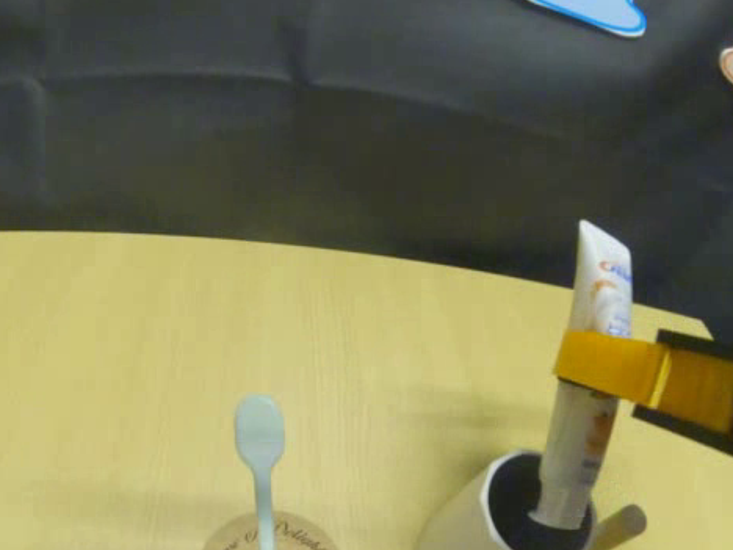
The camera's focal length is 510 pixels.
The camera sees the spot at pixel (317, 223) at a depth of 72cm.
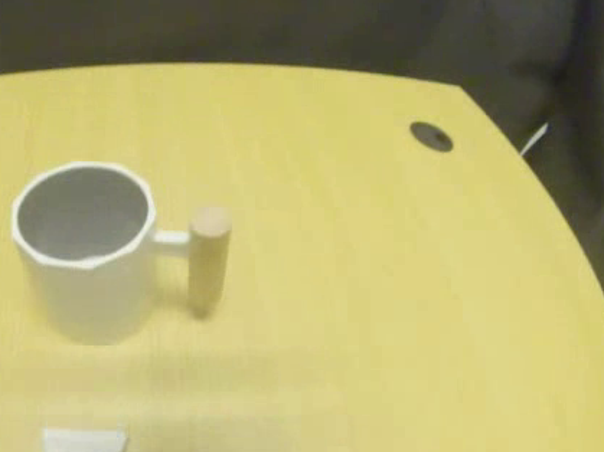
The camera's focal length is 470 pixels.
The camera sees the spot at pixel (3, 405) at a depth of 21cm.
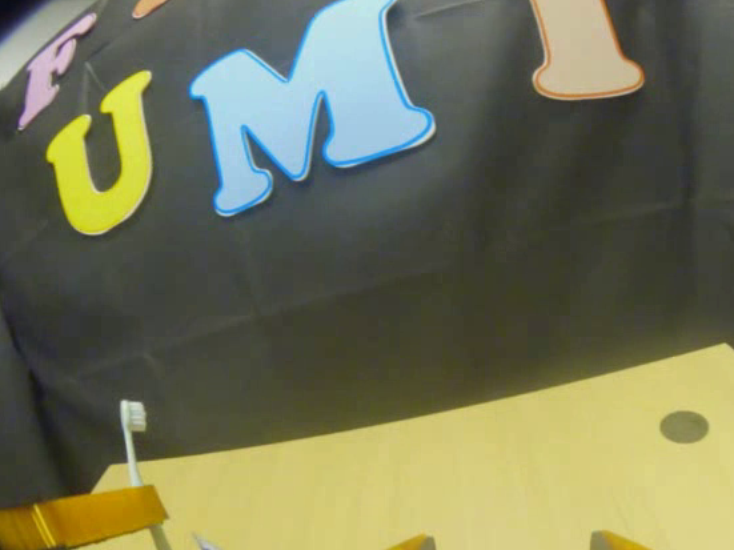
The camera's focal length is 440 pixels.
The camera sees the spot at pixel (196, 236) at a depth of 64cm.
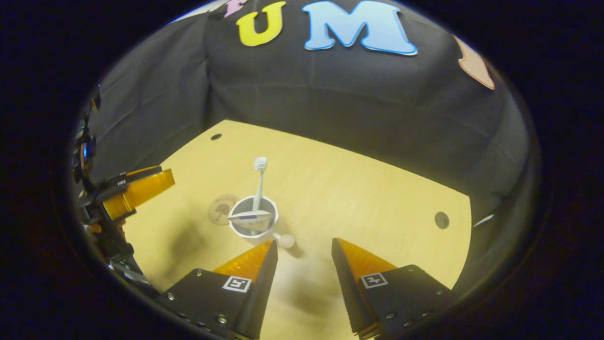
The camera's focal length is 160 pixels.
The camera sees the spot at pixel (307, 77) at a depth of 44cm.
